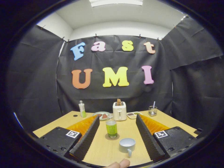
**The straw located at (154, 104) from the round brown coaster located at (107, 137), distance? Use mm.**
602 mm

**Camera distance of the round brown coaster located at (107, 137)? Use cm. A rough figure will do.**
35 cm

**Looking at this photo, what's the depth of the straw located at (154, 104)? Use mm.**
683 mm

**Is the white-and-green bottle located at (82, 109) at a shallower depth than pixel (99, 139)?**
nope

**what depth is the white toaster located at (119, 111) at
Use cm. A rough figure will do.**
61 cm

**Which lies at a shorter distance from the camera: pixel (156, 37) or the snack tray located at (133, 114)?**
the snack tray located at (133, 114)

